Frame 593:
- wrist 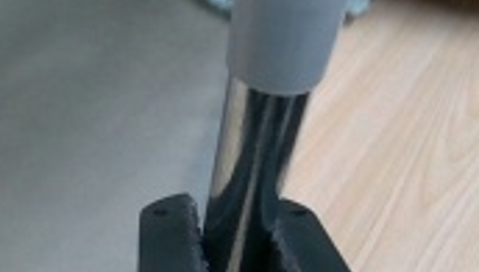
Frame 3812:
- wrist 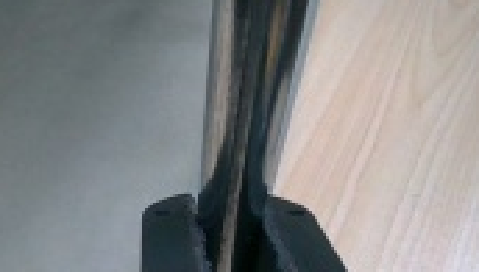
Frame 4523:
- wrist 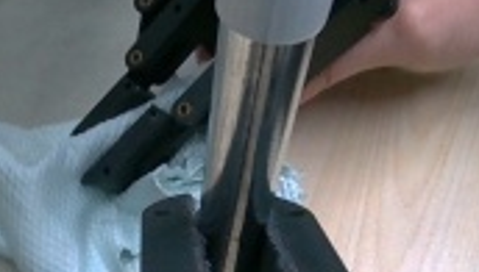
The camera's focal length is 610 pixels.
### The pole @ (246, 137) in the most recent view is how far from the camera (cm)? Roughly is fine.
8 cm

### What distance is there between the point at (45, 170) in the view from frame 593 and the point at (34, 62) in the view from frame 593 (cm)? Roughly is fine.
8 cm

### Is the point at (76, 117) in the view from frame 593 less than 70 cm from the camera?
Yes

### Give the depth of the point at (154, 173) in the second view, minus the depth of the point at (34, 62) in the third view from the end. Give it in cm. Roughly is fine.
-8 cm

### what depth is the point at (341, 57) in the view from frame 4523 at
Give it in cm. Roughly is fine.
23 cm

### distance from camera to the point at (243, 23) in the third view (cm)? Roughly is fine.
8 cm

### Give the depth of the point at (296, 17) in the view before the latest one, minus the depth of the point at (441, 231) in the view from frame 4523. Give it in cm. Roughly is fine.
-18 cm

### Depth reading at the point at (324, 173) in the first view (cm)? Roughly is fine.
31 cm

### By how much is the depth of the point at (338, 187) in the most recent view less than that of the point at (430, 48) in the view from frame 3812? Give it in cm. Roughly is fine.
6 cm

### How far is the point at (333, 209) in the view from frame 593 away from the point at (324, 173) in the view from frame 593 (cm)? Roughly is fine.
2 cm

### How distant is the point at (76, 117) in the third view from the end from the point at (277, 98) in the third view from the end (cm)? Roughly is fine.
25 cm

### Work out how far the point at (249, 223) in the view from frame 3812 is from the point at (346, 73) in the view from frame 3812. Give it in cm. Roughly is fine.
22 cm

